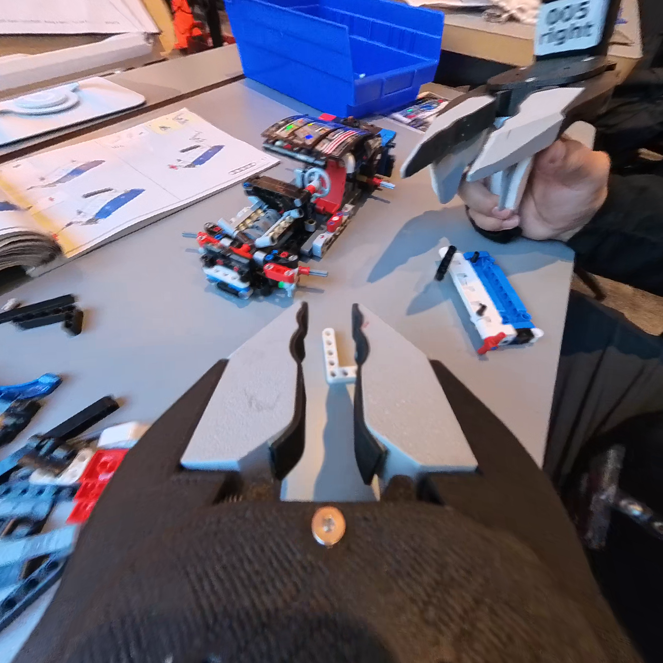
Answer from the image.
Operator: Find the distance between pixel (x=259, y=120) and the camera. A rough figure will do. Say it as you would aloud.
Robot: Forty-one centimetres.
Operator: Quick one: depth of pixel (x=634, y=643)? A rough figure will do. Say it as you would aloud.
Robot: Sixteen centimetres.
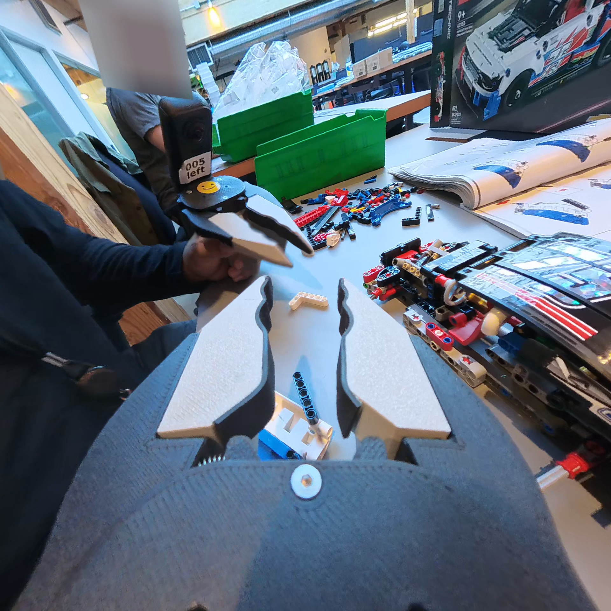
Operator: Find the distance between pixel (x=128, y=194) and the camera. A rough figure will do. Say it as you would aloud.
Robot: One hundred seven centimetres.
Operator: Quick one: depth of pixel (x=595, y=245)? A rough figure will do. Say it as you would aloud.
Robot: Fourteen centimetres.
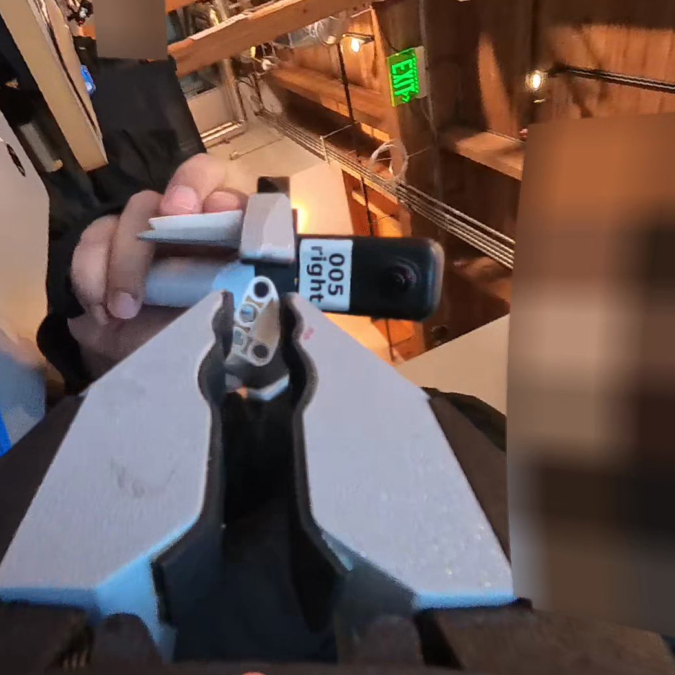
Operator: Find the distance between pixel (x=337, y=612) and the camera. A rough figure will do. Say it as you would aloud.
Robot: Seven centimetres.
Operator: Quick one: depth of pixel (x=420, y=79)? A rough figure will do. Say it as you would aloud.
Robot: Four hundred twenty-one centimetres.
